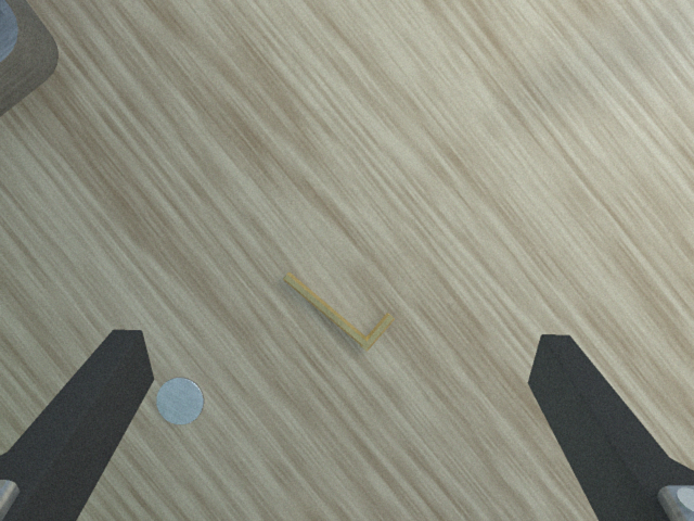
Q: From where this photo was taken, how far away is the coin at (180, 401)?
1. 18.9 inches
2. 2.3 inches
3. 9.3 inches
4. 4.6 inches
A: 3. 9.3 inches
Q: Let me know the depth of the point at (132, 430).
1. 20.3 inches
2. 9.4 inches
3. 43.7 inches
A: 2. 9.4 inches
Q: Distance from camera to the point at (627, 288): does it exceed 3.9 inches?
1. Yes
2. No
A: 1. Yes
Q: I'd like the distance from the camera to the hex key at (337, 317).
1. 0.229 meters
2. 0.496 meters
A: 1. 0.229 meters
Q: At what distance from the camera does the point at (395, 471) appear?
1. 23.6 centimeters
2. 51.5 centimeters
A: 1. 23.6 centimeters
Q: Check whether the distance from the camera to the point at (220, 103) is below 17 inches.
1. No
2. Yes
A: 2. Yes
